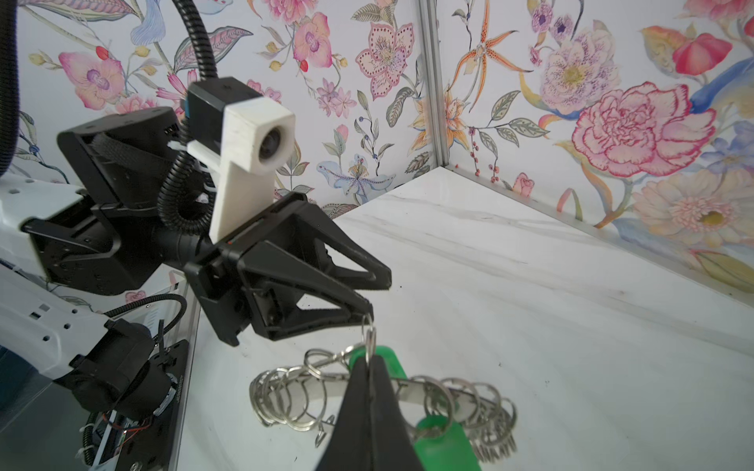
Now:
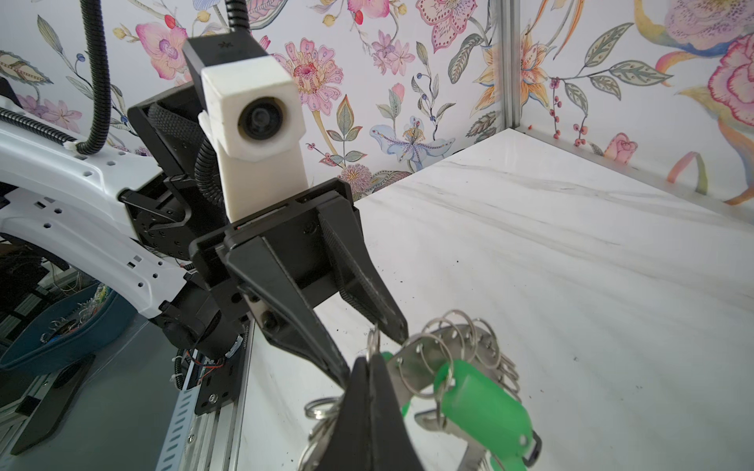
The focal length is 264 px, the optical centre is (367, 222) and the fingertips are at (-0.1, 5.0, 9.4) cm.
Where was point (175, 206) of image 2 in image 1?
[97, 234]
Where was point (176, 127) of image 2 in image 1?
[127, 157]
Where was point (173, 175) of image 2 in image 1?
[104, 203]
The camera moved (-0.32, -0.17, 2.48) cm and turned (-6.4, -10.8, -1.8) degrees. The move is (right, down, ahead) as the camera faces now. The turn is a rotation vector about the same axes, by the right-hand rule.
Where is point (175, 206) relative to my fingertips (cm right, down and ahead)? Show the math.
Same point in image 1: (97, 234)
Lens distortion: small
Corrected for the turn = (97, 234) rotated by (6.4, 10.8, 1.8) degrees = (183, 198)
Shift in x = 183 - 175 = 8 px, too small to triangulate
Estimated depth ≈ 22.4 cm
Right of the camera = (x - centre x) × depth / focal length = (175 - 367) × 22.4 / 264 = -16.3 cm
Down from the camera = (y - centre y) × depth / focal length = (206 - 222) × 22.4 / 264 = -1.4 cm
From the fingertips = (right, down, depth) - fingertips = (-16.3, -1.4, 22.4) - (-0.1, 5.0, 9.4) = (-16.2, -6.4, 13.0) cm
Would the fingertips close on that exact spot? no
